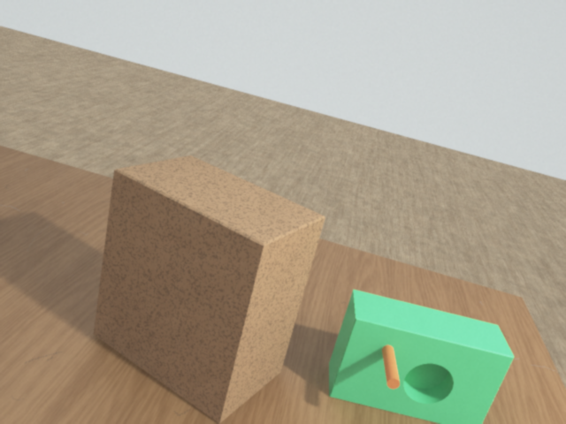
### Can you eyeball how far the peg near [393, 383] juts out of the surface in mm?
25

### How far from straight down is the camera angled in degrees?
68

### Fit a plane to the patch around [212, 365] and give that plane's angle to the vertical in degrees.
0

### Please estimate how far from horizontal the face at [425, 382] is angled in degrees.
90

